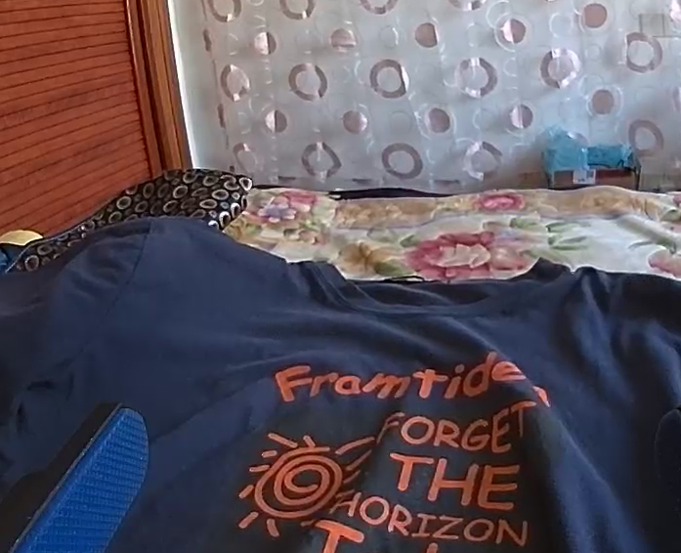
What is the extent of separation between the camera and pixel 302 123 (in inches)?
89.73

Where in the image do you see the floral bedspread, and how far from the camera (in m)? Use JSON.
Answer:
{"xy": [504, 238], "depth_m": 1.267}

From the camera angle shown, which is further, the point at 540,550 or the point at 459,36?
the point at 459,36

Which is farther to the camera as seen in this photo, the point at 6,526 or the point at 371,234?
the point at 371,234

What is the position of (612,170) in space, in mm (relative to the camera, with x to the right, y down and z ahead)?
(884, -343, 1831)

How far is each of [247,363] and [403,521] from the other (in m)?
0.187

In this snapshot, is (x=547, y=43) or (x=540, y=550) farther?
(x=547, y=43)

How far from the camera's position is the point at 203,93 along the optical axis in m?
2.356

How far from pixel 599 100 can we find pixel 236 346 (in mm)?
1880

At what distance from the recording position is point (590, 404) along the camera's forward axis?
1.096 ft

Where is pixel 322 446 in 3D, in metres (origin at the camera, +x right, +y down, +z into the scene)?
(-0.011, 0.099, 0.348)

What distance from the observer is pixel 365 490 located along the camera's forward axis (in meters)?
0.301

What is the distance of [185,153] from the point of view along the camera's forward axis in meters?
2.442

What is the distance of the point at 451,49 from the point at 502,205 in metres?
0.833

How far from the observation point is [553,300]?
45.3cm

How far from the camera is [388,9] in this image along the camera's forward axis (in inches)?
78.88

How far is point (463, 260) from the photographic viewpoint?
119.6cm

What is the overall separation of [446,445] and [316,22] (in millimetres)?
2050
